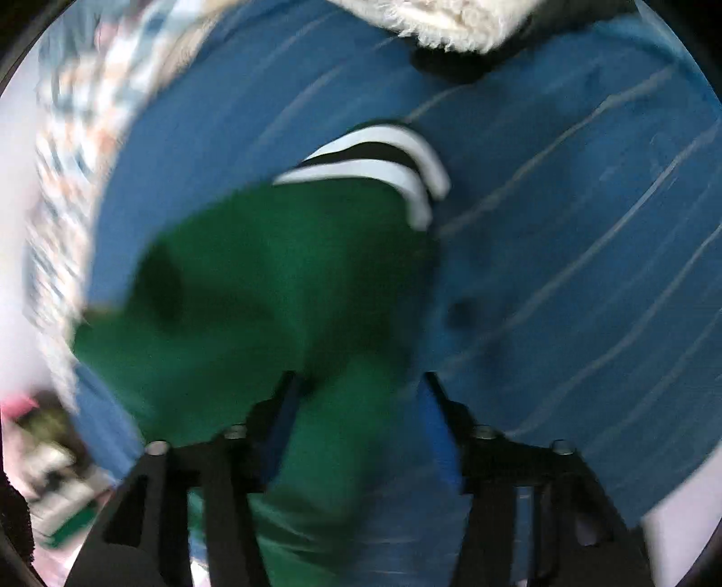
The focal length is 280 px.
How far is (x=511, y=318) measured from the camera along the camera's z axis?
153mm

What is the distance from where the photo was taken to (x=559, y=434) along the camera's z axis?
5.68 inches
